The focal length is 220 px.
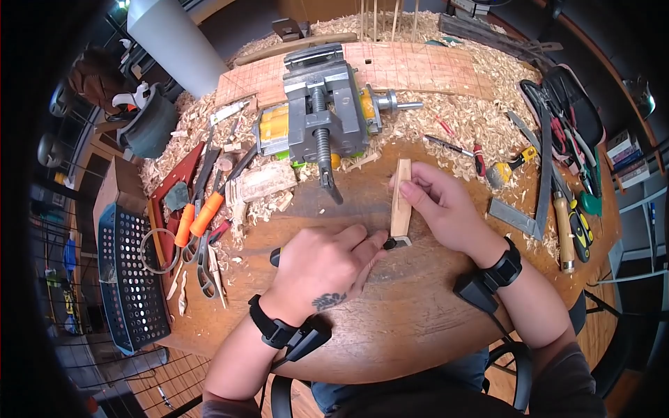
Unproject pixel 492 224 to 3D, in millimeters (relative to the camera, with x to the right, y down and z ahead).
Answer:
(204, 2, 274)

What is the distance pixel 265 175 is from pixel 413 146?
0.226 meters

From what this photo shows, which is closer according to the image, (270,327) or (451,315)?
(270,327)

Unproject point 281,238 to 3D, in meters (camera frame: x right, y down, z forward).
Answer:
(-0.107, 0.022, 0.299)

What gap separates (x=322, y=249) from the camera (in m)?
0.207

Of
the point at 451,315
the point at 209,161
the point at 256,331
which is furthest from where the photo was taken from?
the point at 209,161

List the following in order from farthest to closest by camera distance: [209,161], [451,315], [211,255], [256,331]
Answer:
[209,161] → [211,255] → [451,315] → [256,331]

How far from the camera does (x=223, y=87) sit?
1.031ft

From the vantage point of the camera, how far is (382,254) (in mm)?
257

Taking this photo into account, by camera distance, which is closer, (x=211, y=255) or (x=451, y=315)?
(x=451, y=315)

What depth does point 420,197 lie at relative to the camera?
0.756 feet

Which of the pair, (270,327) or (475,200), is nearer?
(270,327)

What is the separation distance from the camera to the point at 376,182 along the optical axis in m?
0.300

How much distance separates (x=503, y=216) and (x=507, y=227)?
21mm

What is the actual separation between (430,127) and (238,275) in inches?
14.83

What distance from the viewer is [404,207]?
25.1cm

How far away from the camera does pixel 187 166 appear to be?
1.036ft

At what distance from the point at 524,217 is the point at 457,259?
14.1 cm

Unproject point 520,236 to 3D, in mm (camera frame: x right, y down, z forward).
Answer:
(263, 21, 268)

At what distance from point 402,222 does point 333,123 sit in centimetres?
14.2

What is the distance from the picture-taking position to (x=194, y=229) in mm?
276

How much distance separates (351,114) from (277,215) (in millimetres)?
179

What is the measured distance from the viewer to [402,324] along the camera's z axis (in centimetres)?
26.4
